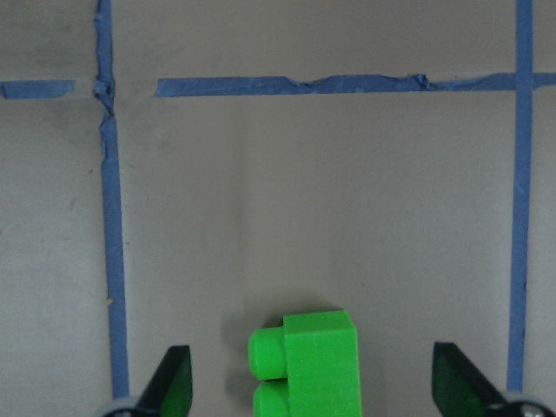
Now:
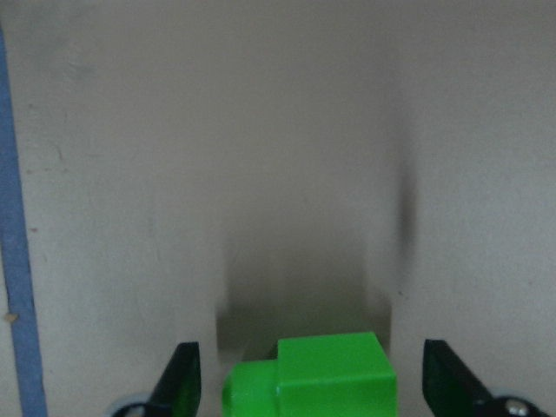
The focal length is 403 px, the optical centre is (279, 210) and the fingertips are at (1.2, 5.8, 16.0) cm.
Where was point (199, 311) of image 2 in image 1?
[232, 297]
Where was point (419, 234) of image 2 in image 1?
[374, 246]
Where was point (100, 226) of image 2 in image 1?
[170, 241]
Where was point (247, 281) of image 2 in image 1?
[263, 277]
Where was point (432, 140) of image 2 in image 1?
[380, 184]
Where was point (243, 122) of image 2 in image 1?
[262, 175]
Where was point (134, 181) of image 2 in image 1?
[193, 212]
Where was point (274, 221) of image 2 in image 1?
[281, 237]
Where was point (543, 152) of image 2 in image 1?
[452, 192]
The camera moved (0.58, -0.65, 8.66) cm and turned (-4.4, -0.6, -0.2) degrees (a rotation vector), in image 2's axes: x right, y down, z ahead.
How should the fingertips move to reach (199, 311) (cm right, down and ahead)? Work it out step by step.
In image 1: (232, 297)
Lens distortion: small
Without the rotation = (232, 297) rotated by (4.4, 0.6, 0.2) degrees = (237, 265)
Parallax in y = 265 − 311 = -46 px
Pixels from centre = 265 − 210 = 55 px
Depth = (focal length × move down − pixels from centre × move ahead) ÷ parallax = (403 × (-0.65) − 55 × 8.66) ÷ (-46) = (-261.95 − 476.3) ÷ (-46) = -738.25 ÷ (-46) = 16.0 cm
Right of the camera = (x − centre x) × depth ÷ focal length = (199 − 279) × 16.0 ÷ 403 = -3.2 cm
Down from the camera = (y − centre y) × depth ÷ focal length = (311 − 210) × 16.0 ÷ 403 = 4.0 cm
Offset = (right, down, depth) − fingertips = (-3.2, 4.0, 16.0) − (1.2, 5.8, 16.0) = (-4.4, -1.8, 0.0) cm
Would the fingertips close on that exact spot? no
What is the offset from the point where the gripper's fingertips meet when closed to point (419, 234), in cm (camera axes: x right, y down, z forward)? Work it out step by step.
In image 1: (374, 246)
Lens distortion: small
Without the rotation = (374, 246) rotated by (4.4, 0.6, 0.2) degrees = (378, 215)
Parallax in x = 378 − 419 = -41 px
Pixels from centre = 378 − 279 = 99 px
Depth = (focal length × move right − pixels from centre × move ahead) ÷ parallax = (403 × 0.58 − 99 × 8.66) ÷ (-41) = (233.74 − 857.34) ÷ (-41) = -623.6 ÷ (-41) = 15.2 cm
Right of the camera = (x − centre x) × depth ÷ focal length = (419 − 279) × 15.2 ÷ 403 = 5.3 cm
Down from the camera = (y − centre y) × depth ÷ focal length = (234 − 210) × 15.2 ÷ 403 = 0.9 cm
Offset = (right, down, depth) − fingertips = (5.3, 0.9, 15.2) − (1.2, 5.8, 16.0) = (4.1, -4.9, -0.8) cm
Would the fingertips close on that exact spot? no
